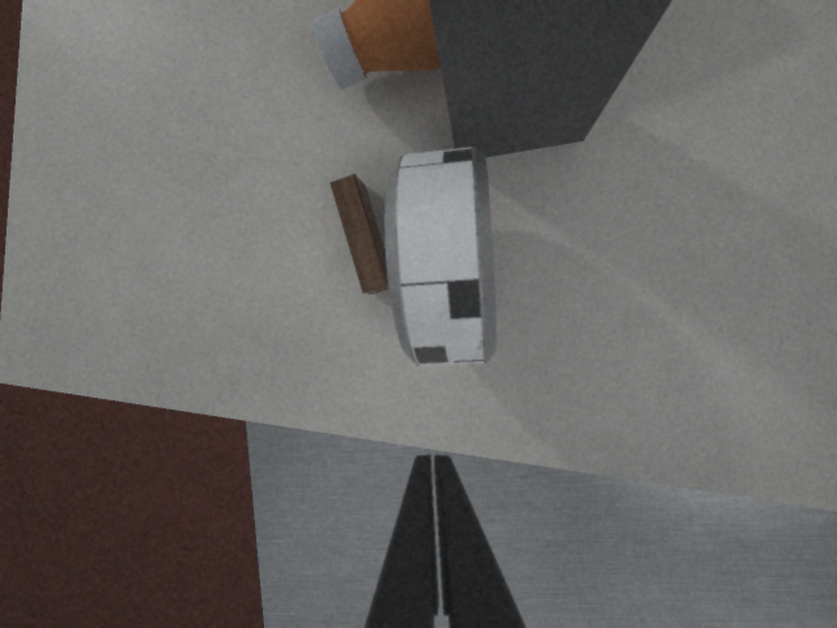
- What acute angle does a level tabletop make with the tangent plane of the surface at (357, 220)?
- 0 deg
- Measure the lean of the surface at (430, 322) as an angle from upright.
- 56 deg
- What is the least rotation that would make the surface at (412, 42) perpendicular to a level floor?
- 31 deg
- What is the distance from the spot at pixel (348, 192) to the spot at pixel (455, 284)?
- 3.7 inches
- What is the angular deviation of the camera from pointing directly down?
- 8 deg
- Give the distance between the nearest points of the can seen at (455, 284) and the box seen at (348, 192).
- 0.5 inches
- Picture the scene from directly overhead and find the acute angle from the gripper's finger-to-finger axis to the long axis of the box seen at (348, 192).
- 73 deg
